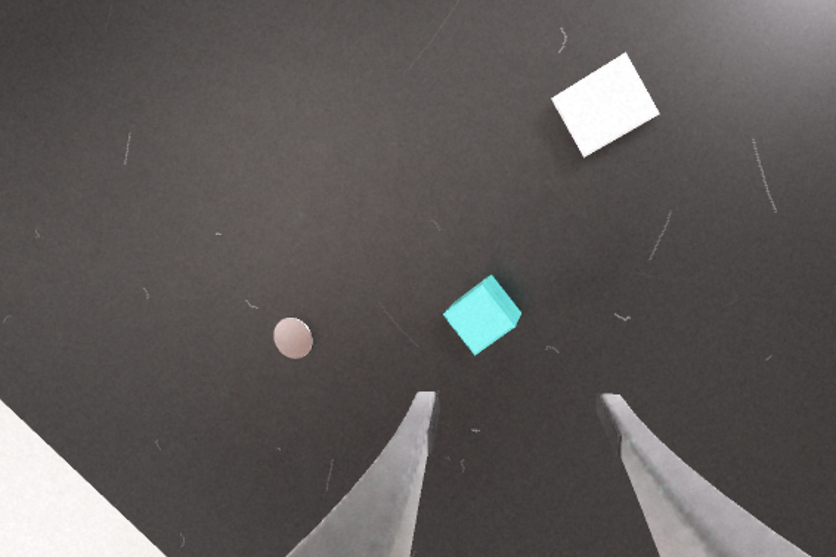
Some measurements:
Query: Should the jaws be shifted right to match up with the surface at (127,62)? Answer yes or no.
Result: No.
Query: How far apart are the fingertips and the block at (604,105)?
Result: About 13.2 cm.
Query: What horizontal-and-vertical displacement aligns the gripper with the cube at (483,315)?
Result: Correction is 1.1 cm to the left and 0.2 cm up.
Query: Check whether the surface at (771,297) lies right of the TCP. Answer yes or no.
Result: Yes.
